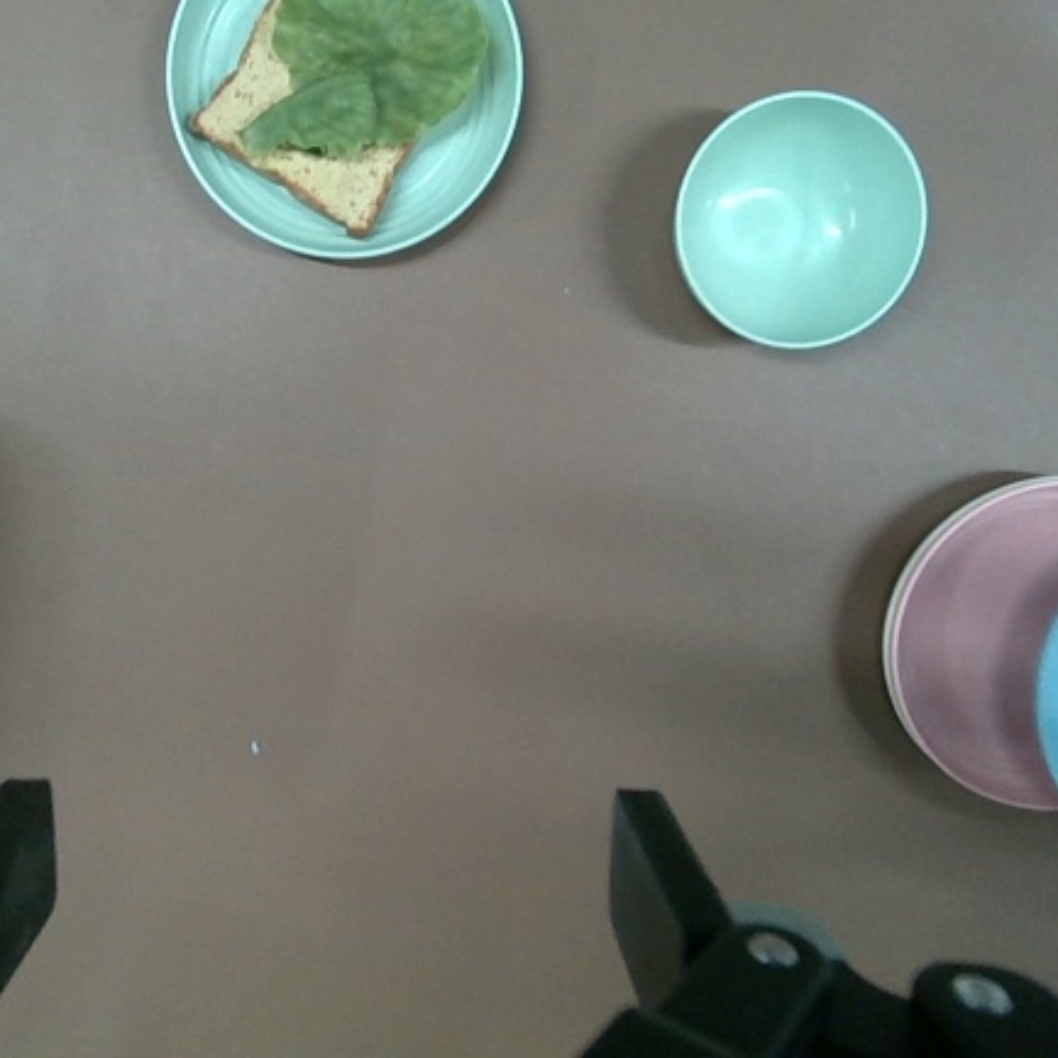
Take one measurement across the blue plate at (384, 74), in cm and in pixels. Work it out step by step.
Real size ≈ 19.8 cm
Endpoints: (167, 74), (521, 74)
Size in pixels = 521 - 167 = 354 px
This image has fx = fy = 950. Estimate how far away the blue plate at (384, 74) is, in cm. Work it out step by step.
Distance from the camera = focal length · real size / size in pixels = 950 · 19.8 / 354 = 53.1 cm
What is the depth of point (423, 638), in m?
0.58
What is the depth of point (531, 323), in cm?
56.1
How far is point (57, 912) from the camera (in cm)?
60.7
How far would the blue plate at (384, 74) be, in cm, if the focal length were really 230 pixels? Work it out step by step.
Distance from the camera = focal length · real size / size in pixels = 230 · 19.8 / 354 = 12.9 cm
